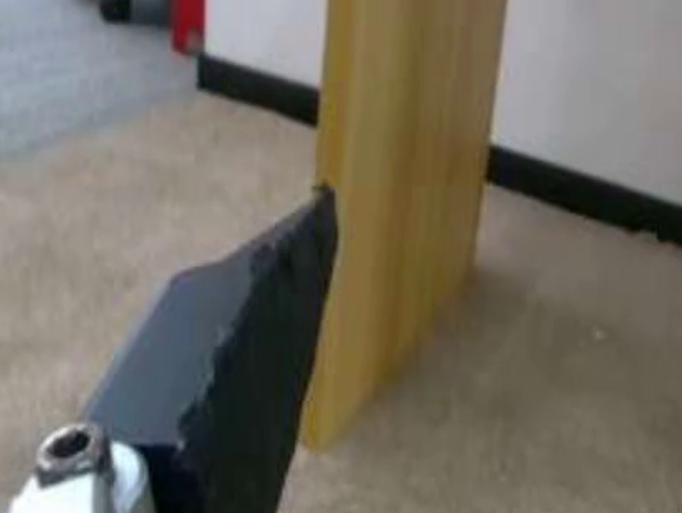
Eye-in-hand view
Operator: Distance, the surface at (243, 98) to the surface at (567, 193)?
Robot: 0.58 m
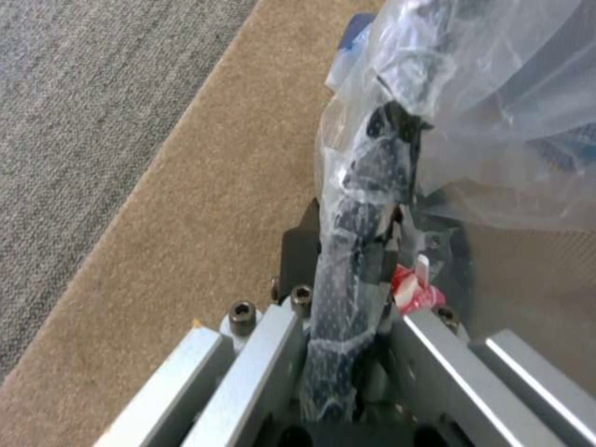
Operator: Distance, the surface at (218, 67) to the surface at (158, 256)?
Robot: 0.19 m
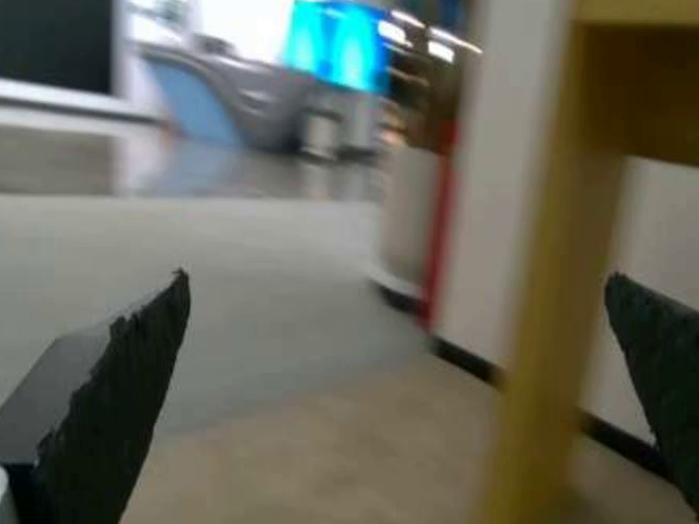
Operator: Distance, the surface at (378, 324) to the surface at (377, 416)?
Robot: 0.63 m
